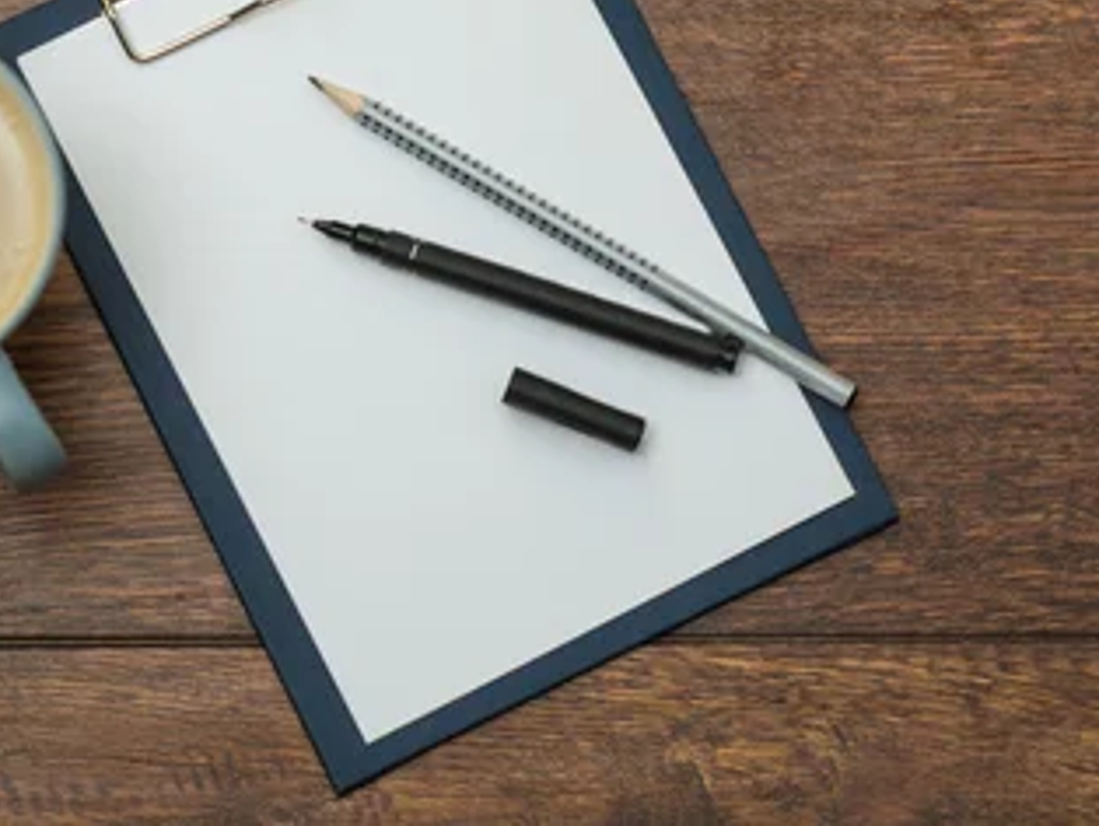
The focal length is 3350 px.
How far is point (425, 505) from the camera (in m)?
0.925
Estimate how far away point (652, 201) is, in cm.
93.1
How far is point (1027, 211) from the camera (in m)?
0.933
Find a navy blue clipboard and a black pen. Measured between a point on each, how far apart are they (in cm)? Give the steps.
Navy blue clipboard: at (229, 502), depth ≈ 92.5 cm
Black pen: at (540, 295), depth ≈ 92.3 cm
Gap in the image plane ≈ 10.3 cm
Depth gap = 92.5 − 92.3 = 0.2 cm
Straight-line distance = √(gap in the image plane² + depth gap²) = √(10.3² + 0.2²) = 10.3 cm
